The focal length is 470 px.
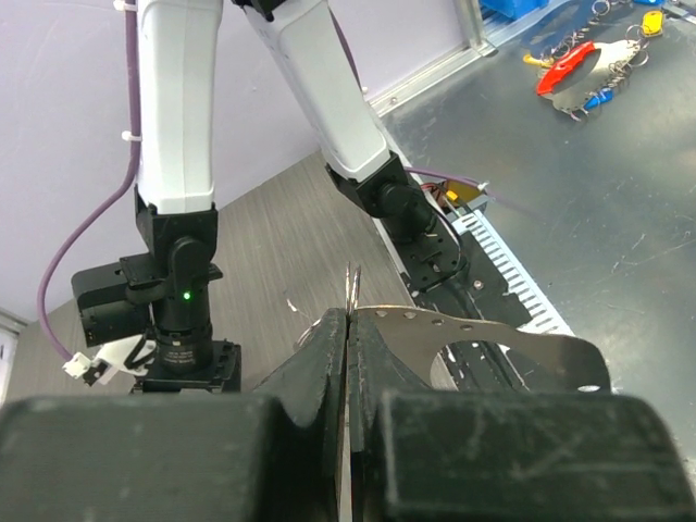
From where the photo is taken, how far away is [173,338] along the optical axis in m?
0.458

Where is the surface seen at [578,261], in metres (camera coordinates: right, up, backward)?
(0.250, -0.001, -0.506)

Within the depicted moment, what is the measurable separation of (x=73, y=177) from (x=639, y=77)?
0.851m

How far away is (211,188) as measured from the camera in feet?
1.337

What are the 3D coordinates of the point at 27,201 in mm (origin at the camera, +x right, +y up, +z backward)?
(-525, 97, -770)

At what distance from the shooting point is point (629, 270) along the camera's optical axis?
0.478 metres

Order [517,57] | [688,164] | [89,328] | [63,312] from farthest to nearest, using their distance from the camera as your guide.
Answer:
[63,312] → [517,57] → [688,164] → [89,328]

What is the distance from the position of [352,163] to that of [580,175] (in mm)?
288

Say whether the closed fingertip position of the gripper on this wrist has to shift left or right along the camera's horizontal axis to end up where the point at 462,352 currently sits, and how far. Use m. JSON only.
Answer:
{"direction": "right", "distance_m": 0.124}

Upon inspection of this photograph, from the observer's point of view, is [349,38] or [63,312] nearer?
[349,38]

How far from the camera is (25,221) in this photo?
2.601 feet

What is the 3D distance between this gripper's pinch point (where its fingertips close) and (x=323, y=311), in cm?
47.5

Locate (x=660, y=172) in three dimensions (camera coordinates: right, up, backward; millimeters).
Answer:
(353, 100, -522)

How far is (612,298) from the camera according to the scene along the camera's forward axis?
1.540ft

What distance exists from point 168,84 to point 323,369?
325mm

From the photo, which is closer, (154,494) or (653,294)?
(154,494)

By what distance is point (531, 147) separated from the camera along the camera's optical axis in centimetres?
62.2

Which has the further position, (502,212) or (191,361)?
(502,212)

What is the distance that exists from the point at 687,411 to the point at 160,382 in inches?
19.21

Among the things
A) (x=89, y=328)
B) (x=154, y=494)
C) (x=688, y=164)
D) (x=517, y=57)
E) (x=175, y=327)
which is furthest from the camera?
(x=517, y=57)

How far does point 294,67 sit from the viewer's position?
15.76 inches

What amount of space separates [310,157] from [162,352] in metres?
0.460

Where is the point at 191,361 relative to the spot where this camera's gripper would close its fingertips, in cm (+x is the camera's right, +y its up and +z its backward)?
(-15.8, -8.4, -33.1)

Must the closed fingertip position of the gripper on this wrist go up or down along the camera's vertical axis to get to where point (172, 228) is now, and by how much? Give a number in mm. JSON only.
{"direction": "up", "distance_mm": 46}

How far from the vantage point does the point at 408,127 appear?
750mm

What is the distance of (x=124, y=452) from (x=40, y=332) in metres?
1.024

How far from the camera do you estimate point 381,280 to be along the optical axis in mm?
610
